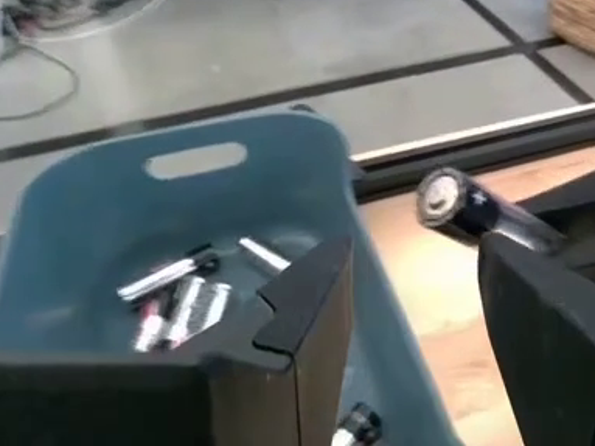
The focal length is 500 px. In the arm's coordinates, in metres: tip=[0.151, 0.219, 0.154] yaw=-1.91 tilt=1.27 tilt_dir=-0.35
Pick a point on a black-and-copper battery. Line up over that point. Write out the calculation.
Black-and-copper battery: pixel (457, 207)
Spot straight below the gripper: (418, 258)
Gap right in the picture ≈ 0.007 m
Gap up in the picture ≈ 0.004 m
Picture right, in the arm's axes = (cos(yaw), sin(yaw)) = (cos(-1.91), sin(-1.91)) = (-0.333, -0.943)
Picture up, in the arm's axes = (-sin(yaw), cos(yaw)) = (0.943, -0.333)
Move = gap right × picture right + gap up × picture up = 0.007 × (-0.333, -0.943) + 0.004 × (0.943, -0.333) = (0.001, -0.008) m
Goal = tip + move = (0.151, 0.219) + (0.001, -0.008) = (0.152, 0.211) m
Distance to move = √(0.001² + (-0.008)²) = 0.008 m
Lined up to begin with (within 0.02 m)? 0.008 < 0.02, so yes
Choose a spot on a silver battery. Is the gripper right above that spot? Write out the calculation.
Silver battery: pixel (182, 268)
Spot straight below the gripper: (418, 258)
Gap right in the picture ≈ -0.106 m
Gap up in the picture ≈ 0.103 m
Picture right, in the arm's axes = (cos(yaw), sin(yaw)) = (cos(-1.91), sin(-1.91)) = (-0.333, -0.943)
Picture up, in the arm's axes = (-sin(yaw), cos(yaw)) = (0.943, -0.333)
Move = gap right × picture right + gap up × picture up = -0.106 × (-0.333, -0.943) + 0.103 × (0.943, -0.333) = (0.132, 0.066) m
Goal = tip + move = (0.151, 0.219) + (0.132, 0.066) = (0.283, 0.285) m
Distance to move = √(0.132² + 0.066²) = 0.148 m
Lined up (within 0.02 m)? 0.148 ≥ 0.02, so no
